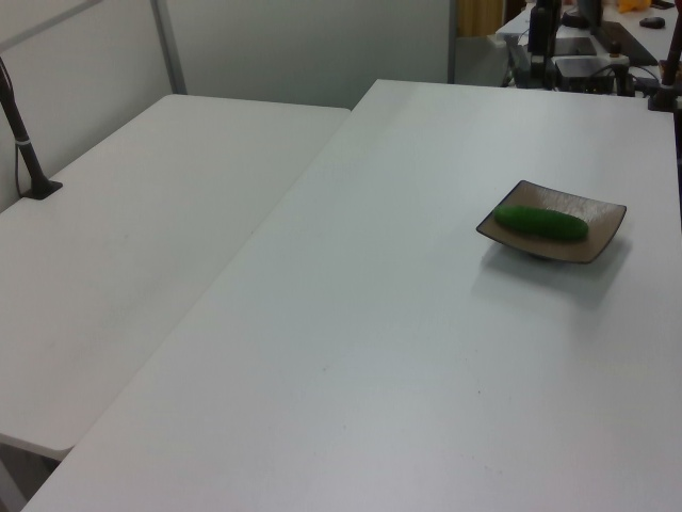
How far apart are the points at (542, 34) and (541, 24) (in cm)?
1.4
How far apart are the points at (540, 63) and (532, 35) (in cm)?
4.9
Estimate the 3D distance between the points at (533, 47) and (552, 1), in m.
0.069
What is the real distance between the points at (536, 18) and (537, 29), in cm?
1.4
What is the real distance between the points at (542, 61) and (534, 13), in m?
0.075
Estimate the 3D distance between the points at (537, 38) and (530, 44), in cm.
3.6
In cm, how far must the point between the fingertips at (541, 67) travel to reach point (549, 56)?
4.4
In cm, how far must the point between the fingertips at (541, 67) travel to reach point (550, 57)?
4.4
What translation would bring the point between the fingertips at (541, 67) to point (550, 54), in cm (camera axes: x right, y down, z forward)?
2.2, -2.8, 2.7
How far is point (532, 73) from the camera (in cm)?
95.9
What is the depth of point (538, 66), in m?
0.951
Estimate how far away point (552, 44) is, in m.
1.021
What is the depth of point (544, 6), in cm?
92.0
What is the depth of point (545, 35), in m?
0.908
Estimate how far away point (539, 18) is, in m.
0.901
